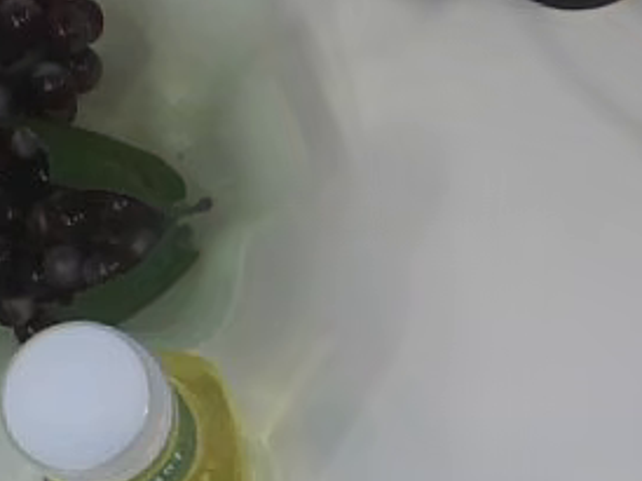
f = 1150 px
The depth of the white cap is 282 mm.
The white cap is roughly 43 mm across.
